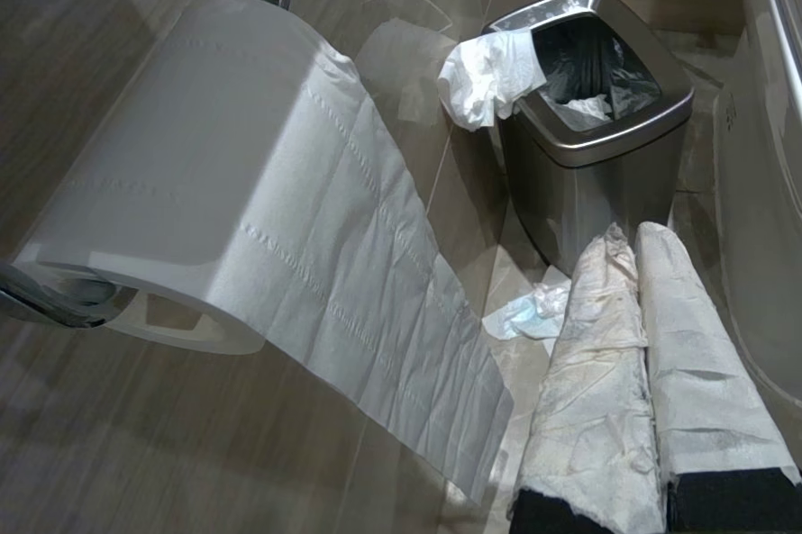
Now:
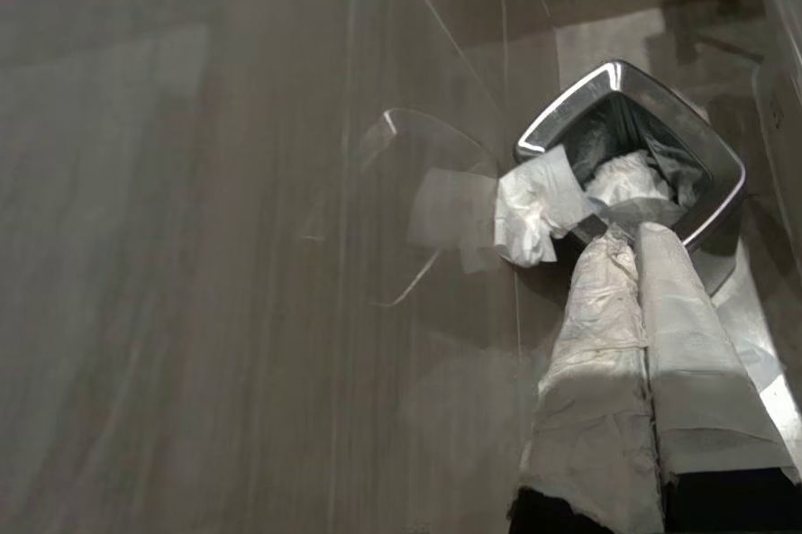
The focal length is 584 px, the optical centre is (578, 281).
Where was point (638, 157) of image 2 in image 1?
[596, 101]
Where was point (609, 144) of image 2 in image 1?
[572, 81]
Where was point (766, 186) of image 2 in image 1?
[707, 189]
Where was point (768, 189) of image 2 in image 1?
[708, 191]
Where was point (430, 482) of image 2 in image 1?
hidden
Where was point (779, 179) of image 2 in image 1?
[720, 182]
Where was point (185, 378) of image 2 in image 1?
out of view
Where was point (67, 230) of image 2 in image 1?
out of view
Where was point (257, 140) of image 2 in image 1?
out of view
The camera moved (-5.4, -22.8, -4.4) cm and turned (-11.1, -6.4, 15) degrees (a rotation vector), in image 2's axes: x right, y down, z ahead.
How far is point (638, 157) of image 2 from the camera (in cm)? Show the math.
Match in image 1: (596, 101)
Lens distortion: small
Corrected for the turn = (596, 101) rotated by (11.1, 6.4, -15) degrees = (598, -40)
Parallax in y = -40 - 157 = -197 px
Pixels from centre = -40 - 281 = -321 px
Depth = (focal length × move down - pixels from centre × move ahead) / parallax = (584 × (-22.8) - (-321) × (-4.4)) / (-197) = (-13315.2 - 1412.4) / (-197) = -14727.6 / (-197) = 74.8 cm
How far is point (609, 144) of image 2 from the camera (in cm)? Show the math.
Match in image 1: (572, 81)
Lens distortion: small
Corrected for the turn = (572, 81) rotated by (11.1, 6.4, -15) degrees = (567, -54)
Parallax in y = -54 - 144 = -198 px
Pixels from centre = -54 - 281 = -335 px
Depth = (focal length × move down - pixels from centre × move ahead) / parallax = (584 × (-22.8) - (-335) × (-4.4)) / (-198) = (-13315.2 - 1474) / (-198) = -14789.2 / (-198) = 74.7 cm
